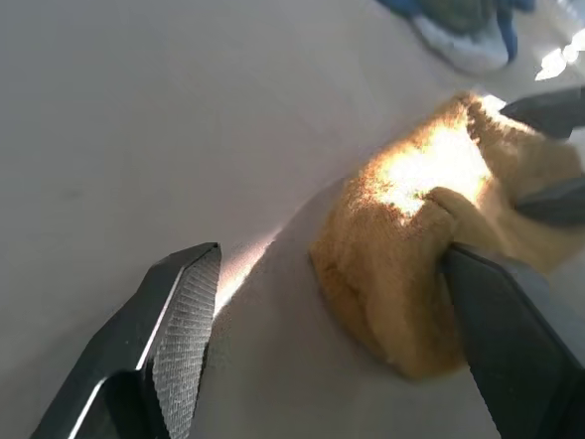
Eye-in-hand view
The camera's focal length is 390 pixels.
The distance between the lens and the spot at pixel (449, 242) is 9.8 centimeters.
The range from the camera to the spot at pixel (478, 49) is 26.0 centimeters.
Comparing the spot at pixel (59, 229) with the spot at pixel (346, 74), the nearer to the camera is the spot at pixel (59, 229).
